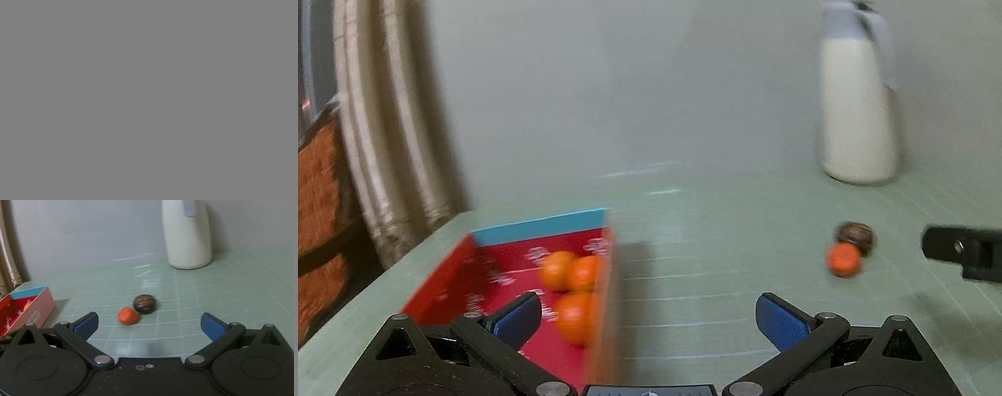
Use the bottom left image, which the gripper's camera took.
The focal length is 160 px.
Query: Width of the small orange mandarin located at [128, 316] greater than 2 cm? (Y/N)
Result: Y
